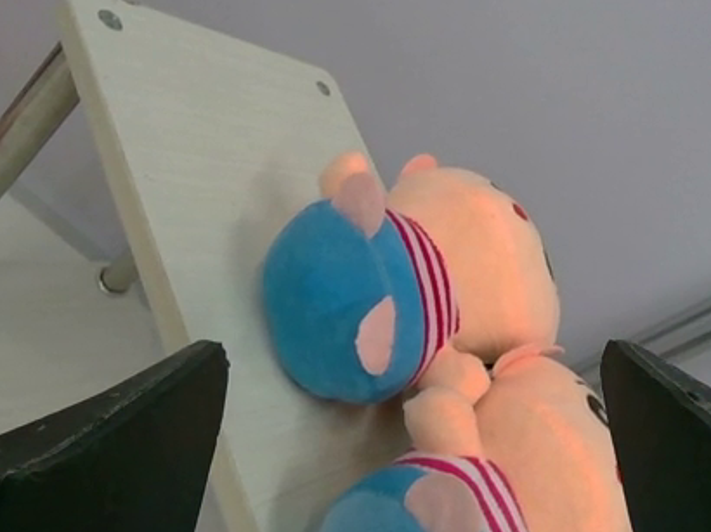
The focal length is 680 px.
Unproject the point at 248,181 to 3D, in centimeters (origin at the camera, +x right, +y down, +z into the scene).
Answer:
(-5.5, -4.4, 36.2)

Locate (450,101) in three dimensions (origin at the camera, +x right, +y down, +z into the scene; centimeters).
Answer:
(7.7, -13.4, 54.9)

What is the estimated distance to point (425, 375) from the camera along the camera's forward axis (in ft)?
0.978

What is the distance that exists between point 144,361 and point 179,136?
1.069 ft

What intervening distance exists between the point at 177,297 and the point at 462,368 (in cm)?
12.3

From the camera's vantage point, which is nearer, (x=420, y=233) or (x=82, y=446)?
(x=82, y=446)

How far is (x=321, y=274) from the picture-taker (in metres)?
0.281

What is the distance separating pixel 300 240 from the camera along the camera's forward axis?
0.294 metres

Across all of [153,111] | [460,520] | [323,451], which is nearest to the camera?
[460,520]

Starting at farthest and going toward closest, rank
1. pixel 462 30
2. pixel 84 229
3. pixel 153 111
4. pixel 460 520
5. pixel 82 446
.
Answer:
pixel 84 229 → pixel 462 30 → pixel 153 111 → pixel 460 520 → pixel 82 446

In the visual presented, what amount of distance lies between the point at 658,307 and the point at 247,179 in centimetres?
43.2

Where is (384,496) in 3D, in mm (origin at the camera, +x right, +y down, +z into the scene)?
(10, 81, 239)

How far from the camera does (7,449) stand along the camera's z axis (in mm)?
93

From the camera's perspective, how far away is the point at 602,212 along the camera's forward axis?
57.5cm

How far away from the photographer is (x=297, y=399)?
305mm

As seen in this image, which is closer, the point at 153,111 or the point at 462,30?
the point at 153,111

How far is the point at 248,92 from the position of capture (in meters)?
0.403

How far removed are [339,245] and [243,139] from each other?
0.124m

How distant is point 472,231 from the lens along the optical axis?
0.322 m

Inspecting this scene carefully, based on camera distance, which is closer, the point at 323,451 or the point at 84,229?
the point at 323,451

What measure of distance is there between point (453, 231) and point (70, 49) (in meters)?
0.201

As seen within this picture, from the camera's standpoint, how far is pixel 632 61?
0.500 metres

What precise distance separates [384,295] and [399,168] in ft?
1.105
